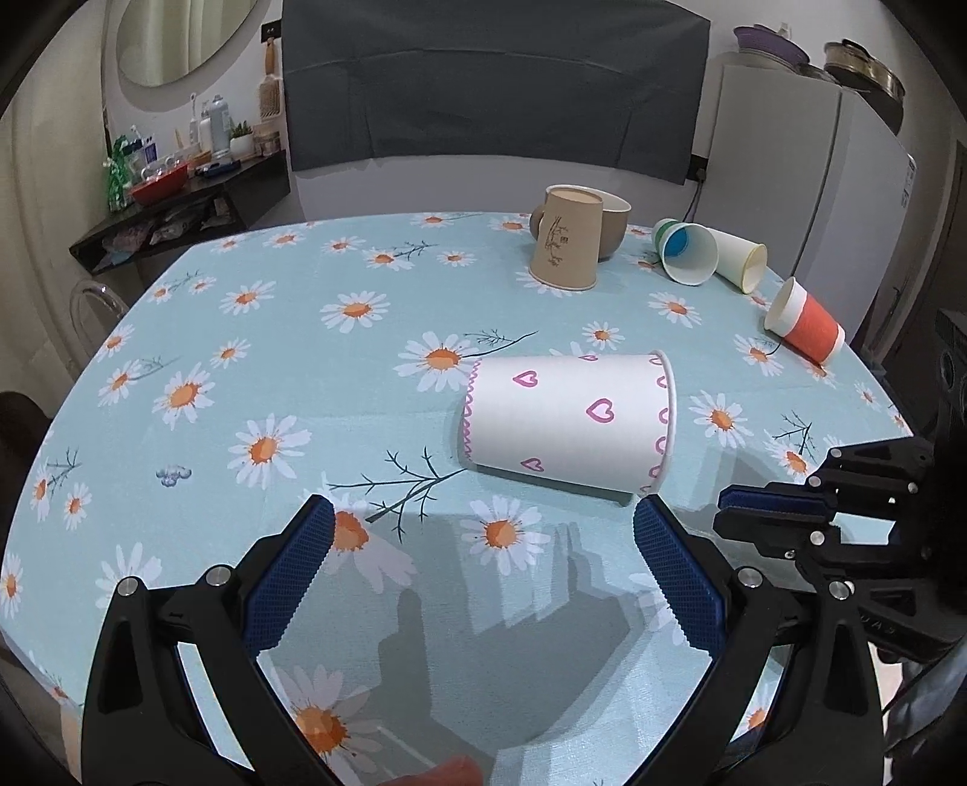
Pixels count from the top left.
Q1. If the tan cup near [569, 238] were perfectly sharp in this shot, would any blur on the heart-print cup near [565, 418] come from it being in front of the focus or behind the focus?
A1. In front of the focus.

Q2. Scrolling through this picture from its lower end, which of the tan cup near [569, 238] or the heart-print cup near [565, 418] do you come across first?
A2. The heart-print cup.

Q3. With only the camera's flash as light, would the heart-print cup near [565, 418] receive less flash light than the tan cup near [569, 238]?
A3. No.

